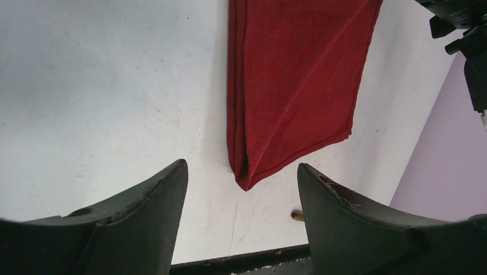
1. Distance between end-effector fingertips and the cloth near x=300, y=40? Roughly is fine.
That's about 17 centimetres.
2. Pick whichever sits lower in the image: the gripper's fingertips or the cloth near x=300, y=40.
In the image, the gripper's fingertips appear lower than the cloth near x=300, y=40.
